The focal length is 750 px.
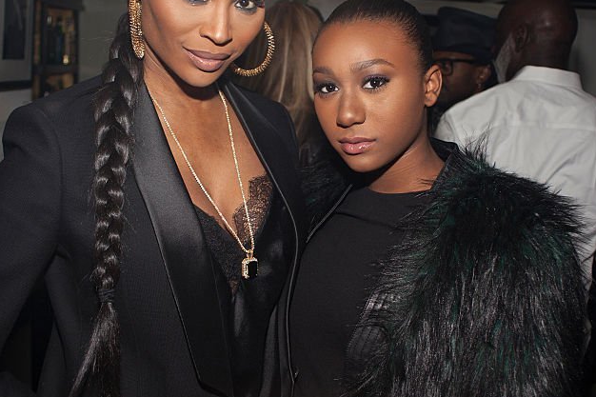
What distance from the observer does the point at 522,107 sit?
2562 millimetres

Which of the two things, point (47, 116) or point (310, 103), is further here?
point (310, 103)

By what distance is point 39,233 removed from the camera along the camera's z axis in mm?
1099

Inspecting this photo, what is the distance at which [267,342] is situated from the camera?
4.59ft

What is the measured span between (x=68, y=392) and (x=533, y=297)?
0.78 metres

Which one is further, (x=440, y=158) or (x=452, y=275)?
(x=440, y=158)

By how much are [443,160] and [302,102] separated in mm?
878

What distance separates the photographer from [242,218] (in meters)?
1.38

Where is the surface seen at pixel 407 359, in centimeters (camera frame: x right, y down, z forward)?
(18, 26, 125)

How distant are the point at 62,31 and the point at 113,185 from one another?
411cm

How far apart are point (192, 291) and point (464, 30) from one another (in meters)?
2.79

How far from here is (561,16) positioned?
9.15ft

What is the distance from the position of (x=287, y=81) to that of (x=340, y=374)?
1210 millimetres

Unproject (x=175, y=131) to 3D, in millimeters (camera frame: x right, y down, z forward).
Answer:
(-226, -123, 1375)

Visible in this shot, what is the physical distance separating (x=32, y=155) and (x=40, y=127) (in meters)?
0.05

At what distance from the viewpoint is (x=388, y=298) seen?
1.30m

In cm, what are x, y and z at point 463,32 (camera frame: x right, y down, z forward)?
(79, -79, 363)

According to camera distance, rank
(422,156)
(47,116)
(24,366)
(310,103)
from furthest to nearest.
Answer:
(24,366) → (310,103) → (422,156) → (47,116)

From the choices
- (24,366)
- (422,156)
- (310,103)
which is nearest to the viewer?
(422,156)

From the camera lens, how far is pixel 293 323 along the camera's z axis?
146 centimetres

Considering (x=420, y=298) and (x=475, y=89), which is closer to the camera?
(x=420, y=298)

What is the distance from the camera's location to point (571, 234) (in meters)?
1.37

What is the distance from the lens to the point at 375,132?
144cm
